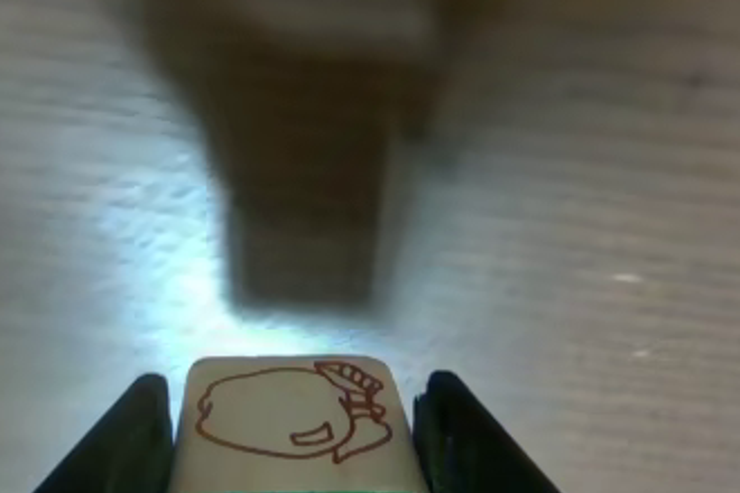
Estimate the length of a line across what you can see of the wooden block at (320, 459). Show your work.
True span ≈ 2.6 cm
Edges: (176, 459), (415, 459)
Span in the image = 415 − 176 = 239 px
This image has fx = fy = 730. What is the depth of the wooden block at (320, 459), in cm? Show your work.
Distance from the camera = focal length × true span / span in the image = 730 × 2.6 / 239 = 7.9 cm
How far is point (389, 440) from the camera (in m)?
0.081
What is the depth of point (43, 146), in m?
0.117
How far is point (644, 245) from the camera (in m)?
0.122
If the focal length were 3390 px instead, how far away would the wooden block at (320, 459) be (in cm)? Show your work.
Distance from the camera = focal length × true span / span in the image = 3390 × 2.6 / 239 = 36.9 cm
